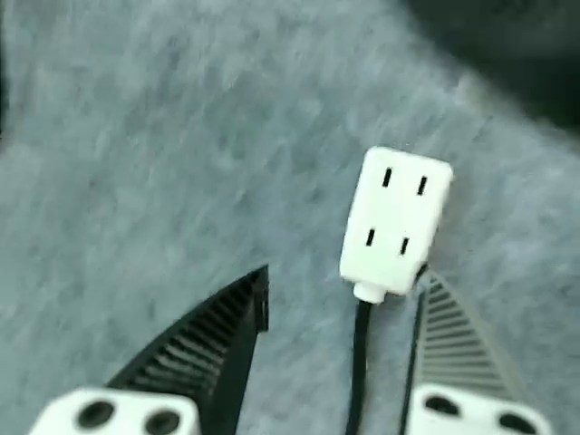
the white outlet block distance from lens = 139 mm
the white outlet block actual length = 47 mm
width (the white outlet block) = 30 mm
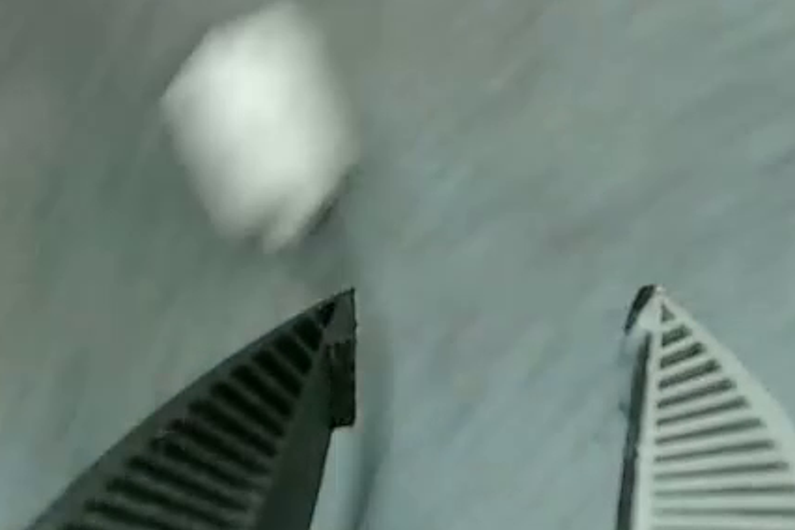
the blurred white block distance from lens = 221 mm
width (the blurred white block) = 52 mm
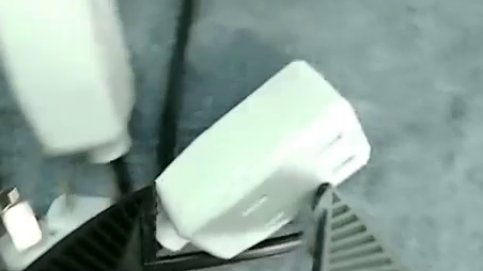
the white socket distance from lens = 103 mm
